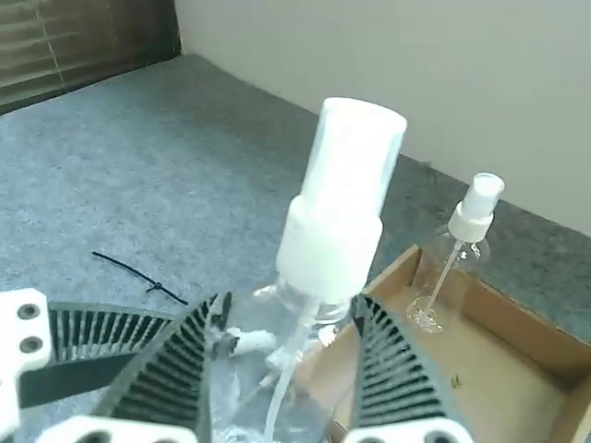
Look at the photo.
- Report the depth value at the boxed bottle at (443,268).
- Around 28.0 cm.
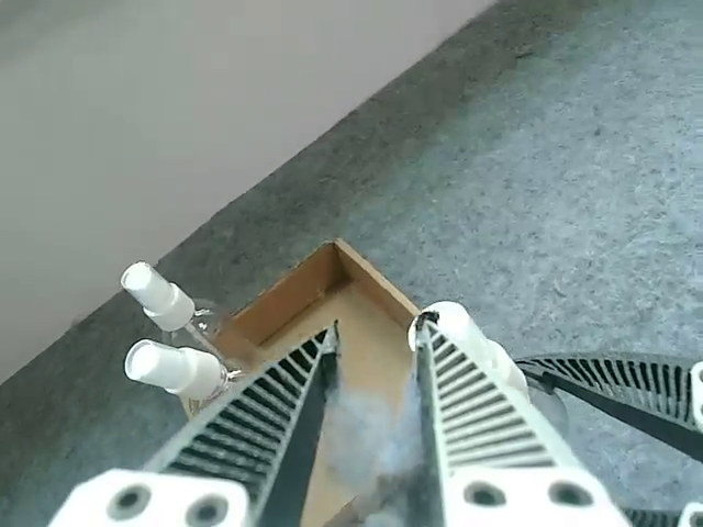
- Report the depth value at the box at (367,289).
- Around 37.2 cm.
